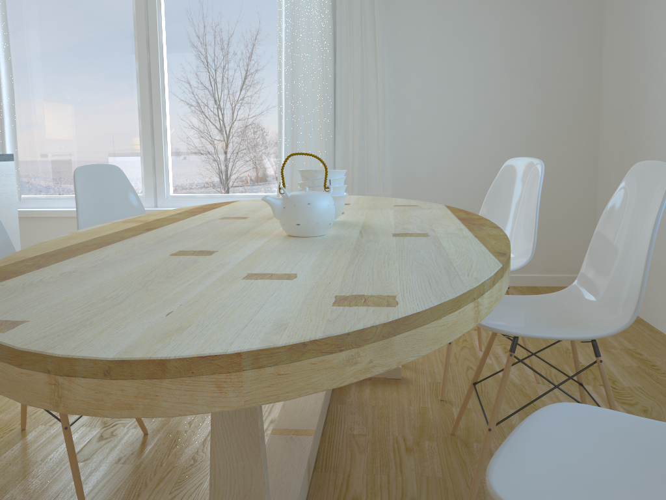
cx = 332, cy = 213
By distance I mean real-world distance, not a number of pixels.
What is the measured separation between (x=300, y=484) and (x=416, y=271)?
0.78 m

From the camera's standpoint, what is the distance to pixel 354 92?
150 inches

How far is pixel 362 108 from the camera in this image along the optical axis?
3828 millimetres

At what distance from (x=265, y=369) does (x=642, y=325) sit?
2972 millimetres

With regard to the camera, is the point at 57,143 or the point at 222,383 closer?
the point at 222,383

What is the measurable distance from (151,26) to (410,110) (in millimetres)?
1904

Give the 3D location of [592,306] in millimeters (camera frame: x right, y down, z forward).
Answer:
(757, 271, 1676)

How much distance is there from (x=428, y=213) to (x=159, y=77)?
282 centimetres

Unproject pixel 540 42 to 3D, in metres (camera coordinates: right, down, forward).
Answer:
(1.35, -1.11, 3.75)

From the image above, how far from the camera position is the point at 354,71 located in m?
3.81

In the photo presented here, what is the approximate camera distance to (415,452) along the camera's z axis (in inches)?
70.8

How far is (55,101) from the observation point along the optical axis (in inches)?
166

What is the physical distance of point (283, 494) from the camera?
4.69ft

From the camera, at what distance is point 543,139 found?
3818 millimetres

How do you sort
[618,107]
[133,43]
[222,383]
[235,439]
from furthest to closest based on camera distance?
[133,43]
[618,107]
[235,439]
[222,383]

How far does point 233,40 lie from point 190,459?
3010 millimetres

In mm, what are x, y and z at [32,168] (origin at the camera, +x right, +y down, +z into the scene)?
(-2240, -337, 4286)

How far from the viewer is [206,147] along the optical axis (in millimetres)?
4141

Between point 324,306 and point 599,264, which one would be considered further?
point 599,264

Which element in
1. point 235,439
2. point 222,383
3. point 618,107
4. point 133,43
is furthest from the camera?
point 133,43

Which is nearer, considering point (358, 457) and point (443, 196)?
point (358, 457)

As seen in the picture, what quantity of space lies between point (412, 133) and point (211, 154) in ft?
4.72

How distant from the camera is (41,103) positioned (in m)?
4.22
